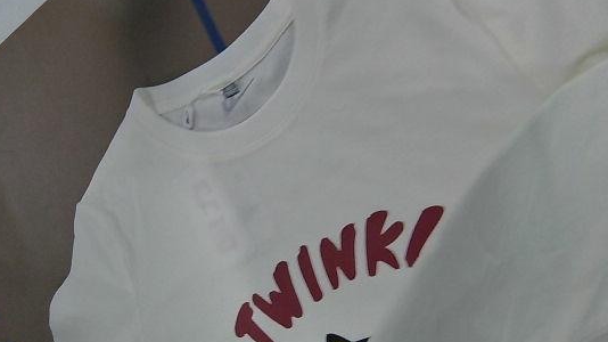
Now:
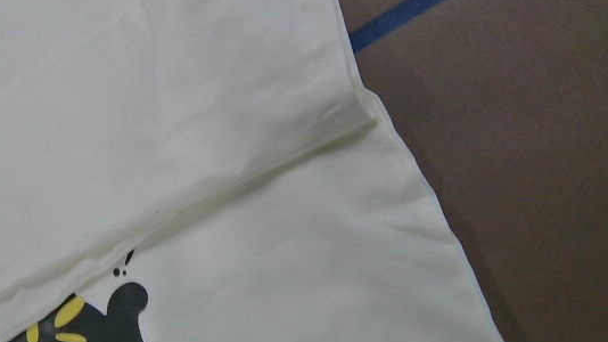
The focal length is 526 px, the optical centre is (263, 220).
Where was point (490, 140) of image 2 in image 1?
out of view
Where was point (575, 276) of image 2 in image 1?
out of view
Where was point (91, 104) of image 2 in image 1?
[448, 203]
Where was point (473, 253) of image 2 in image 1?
out of view
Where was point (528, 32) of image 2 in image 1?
out of view
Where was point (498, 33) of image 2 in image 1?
out of view
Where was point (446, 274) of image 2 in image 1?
out of view
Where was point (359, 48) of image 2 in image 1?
out of view
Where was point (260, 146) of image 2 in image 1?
out of view
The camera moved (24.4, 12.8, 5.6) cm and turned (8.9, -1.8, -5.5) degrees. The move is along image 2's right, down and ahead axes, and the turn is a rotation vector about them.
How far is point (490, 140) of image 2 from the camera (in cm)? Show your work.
Same point in image 1: out of view, so can't triangulate
Depth ≈ 21.0 cm
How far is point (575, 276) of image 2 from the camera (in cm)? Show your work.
Same point in image 1: out of view, so can't triangulate
Depth ≈ 19.2 cm
